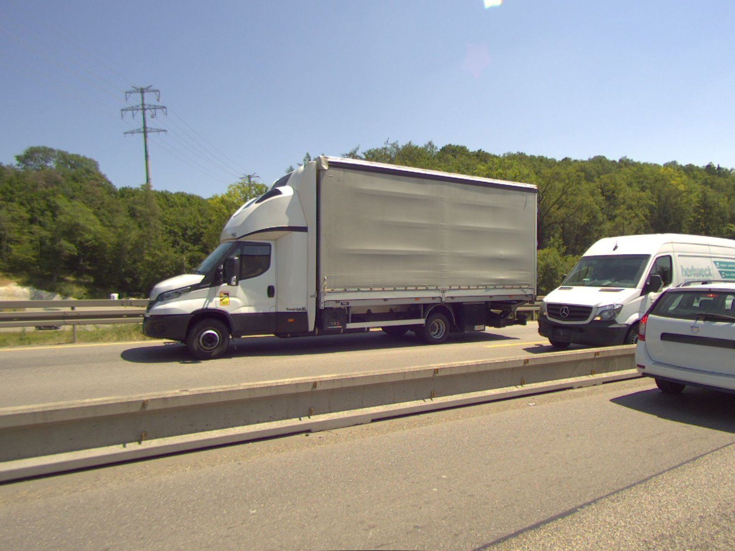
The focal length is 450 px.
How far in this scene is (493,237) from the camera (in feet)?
36.8

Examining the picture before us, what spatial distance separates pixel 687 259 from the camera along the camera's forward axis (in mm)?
9928

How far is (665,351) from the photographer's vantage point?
498 cm

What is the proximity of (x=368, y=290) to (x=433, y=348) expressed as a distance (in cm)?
182

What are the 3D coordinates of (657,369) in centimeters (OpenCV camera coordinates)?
(327, 102, 502)

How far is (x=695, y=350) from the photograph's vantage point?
4.77 metres

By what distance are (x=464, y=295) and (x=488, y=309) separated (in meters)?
0.94

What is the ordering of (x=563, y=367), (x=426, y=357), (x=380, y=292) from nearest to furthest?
(x=563, y=367) → (x=426, y=357) → (x=380, y=292)

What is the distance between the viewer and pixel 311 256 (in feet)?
31.0

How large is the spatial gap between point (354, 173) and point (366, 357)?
362 cm

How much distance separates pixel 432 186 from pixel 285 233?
3.53m

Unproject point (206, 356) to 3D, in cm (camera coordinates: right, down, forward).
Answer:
(-288, 139, 814)

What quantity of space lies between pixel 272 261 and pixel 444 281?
398 centimetres

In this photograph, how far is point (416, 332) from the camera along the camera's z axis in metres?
11.8

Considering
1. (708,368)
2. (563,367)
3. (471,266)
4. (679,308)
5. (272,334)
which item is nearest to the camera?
(708,368)

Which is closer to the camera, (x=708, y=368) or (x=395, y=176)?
(x=708, y=368)

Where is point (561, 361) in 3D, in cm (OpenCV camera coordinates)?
(277, 118, 642)

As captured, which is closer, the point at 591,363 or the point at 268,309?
the point at 591,363

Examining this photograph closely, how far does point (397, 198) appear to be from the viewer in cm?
980

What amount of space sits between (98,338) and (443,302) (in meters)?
8.68

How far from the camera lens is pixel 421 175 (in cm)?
1005

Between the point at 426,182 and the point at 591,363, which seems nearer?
the point at 591,363

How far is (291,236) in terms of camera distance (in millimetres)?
9014
